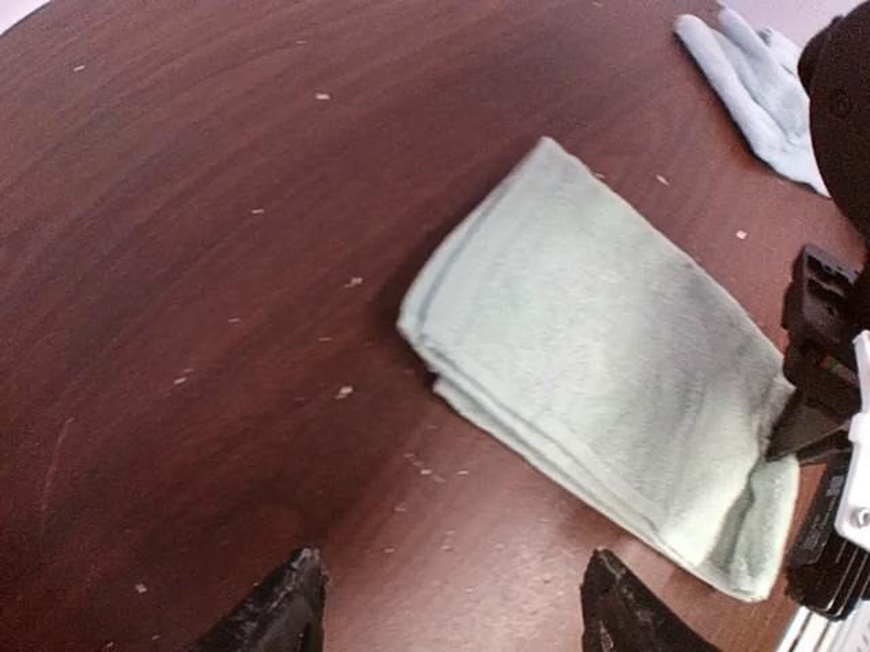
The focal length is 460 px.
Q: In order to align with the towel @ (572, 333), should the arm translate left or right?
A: Right.
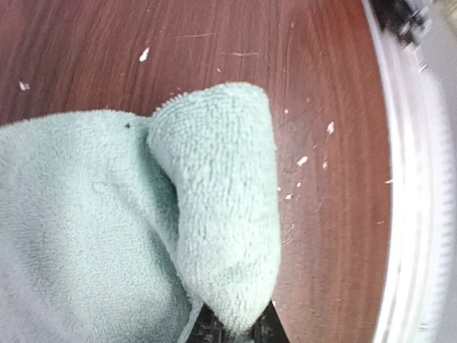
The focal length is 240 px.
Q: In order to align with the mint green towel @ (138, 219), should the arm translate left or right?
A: Left.
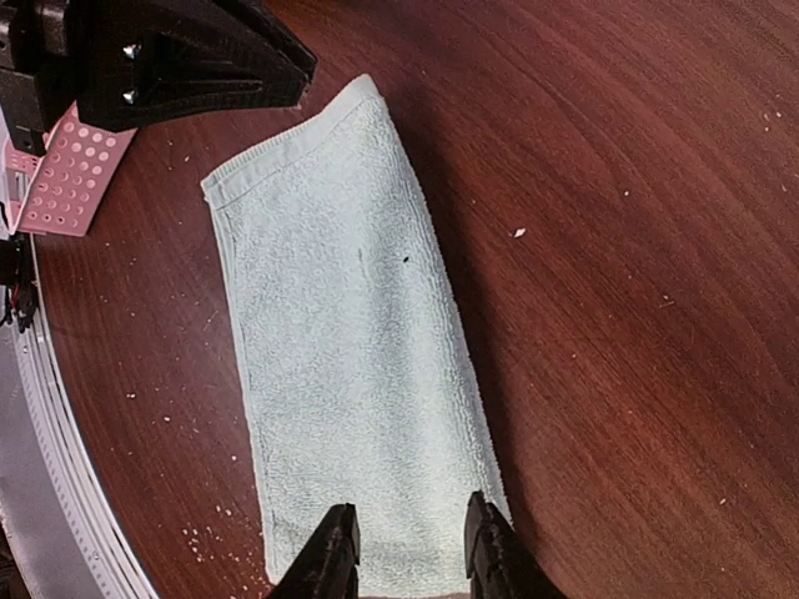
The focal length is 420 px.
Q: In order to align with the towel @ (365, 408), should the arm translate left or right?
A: Left.
